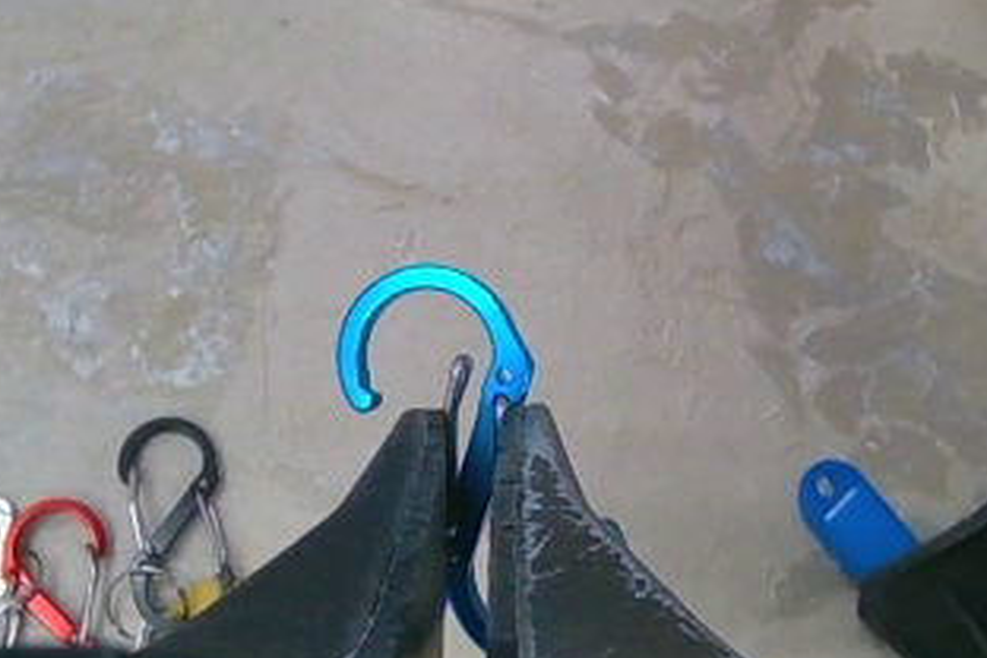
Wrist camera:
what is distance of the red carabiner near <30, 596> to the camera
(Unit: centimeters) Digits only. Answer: 27.7
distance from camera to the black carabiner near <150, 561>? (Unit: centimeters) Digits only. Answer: 28.4
